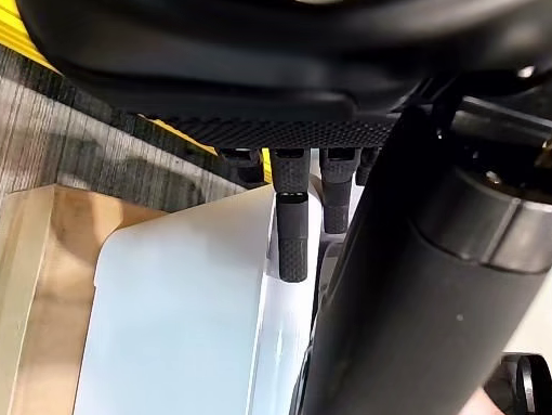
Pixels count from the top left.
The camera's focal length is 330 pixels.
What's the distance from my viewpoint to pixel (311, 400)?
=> About 0.106 m.
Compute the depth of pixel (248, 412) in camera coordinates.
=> About 0.202 m.
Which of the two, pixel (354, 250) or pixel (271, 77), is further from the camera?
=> Pixel (354, 250).
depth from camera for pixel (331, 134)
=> About 0.078 m.
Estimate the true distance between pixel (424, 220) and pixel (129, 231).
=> About 0.375 m.
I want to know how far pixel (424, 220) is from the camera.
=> About 0.059 m.
